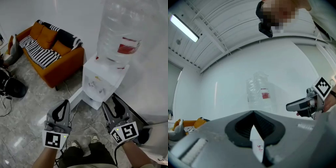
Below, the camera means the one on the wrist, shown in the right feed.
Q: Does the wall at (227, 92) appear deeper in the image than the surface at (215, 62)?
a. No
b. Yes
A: a. No
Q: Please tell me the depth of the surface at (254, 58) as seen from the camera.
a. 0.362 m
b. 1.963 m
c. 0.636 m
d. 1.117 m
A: d. 1.117 m
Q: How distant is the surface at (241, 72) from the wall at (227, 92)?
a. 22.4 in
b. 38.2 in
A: a. 22.4 in
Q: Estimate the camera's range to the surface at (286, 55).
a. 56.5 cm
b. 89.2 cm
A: b. 89.2 cm
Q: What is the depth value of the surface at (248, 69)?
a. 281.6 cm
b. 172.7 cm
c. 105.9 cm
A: c. 105.9 cm
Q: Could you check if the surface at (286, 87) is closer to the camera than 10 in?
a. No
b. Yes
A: a. No
